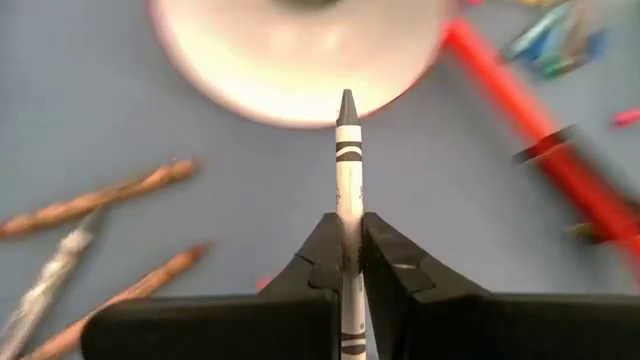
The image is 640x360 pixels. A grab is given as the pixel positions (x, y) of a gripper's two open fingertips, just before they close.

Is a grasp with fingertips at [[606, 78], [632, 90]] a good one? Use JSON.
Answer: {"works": false, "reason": "misses"}

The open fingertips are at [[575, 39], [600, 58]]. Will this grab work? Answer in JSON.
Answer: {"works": true}

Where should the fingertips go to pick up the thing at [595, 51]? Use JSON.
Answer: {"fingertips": [[574, 43], [600, 55]]}

